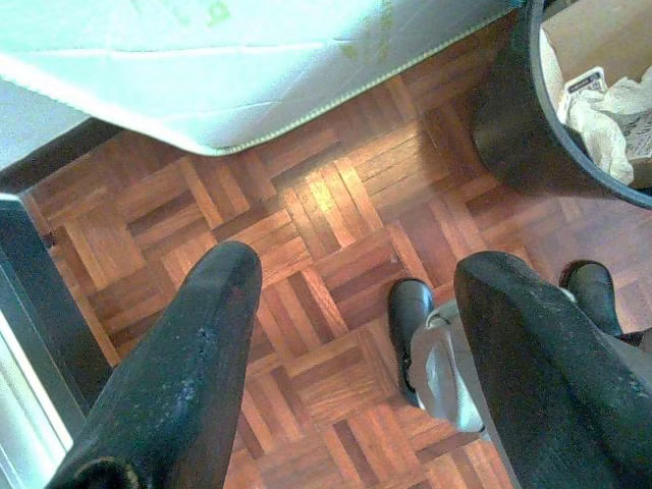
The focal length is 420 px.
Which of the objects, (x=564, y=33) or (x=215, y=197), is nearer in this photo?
(x=564, y=33)

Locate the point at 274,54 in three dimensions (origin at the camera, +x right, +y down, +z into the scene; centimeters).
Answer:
(-4.2, -16.6, 35.9)

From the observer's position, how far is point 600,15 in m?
0.43

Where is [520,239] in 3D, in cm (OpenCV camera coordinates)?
(30.7, -0.5, 62.7)

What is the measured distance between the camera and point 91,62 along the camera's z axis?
0.26m

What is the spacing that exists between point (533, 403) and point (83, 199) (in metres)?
0.78

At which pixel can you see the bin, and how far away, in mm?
[550,122], 340 mm

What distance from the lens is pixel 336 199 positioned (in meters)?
0.65

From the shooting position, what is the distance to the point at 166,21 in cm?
25.4

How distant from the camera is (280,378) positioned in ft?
2.23

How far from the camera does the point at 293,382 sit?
678mm

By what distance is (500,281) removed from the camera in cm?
8.3

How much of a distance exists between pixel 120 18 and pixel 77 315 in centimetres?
61.1

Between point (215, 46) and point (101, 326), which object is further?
point (101, 326)

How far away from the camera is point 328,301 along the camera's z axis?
2.179 feet

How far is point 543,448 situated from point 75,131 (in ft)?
2.33

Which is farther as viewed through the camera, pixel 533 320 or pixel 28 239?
pixel 28 239

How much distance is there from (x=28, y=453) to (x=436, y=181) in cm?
71.2
